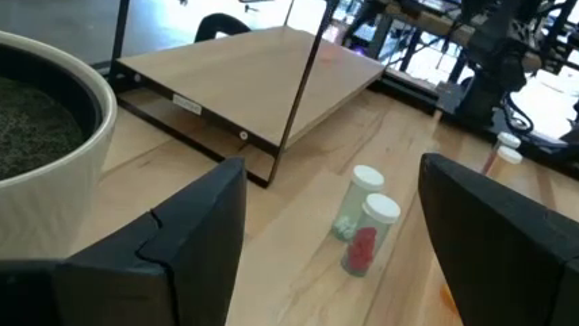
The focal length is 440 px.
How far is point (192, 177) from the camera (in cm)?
38.9
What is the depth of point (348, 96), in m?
0.57
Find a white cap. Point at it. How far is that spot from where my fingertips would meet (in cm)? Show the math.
Where the fingertips would meet: pixel (333, 176), depth: about 11.0 cm
White cap: pixel (379, 207), depth: about 32.2 cm
Forward = object depth - fingertip depth = 32.2 - 11.0 = 21.2 cm
Right of the fingertips: about 5.4 cm
Down from the fingertips: about 6.0 cm
Distance = sqrt(forward^2 + right^2 + down^2) = sqrt(21.2^2 + 5.4^2 + 6.0^2) = 22.7 cm
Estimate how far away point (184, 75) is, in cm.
46.3
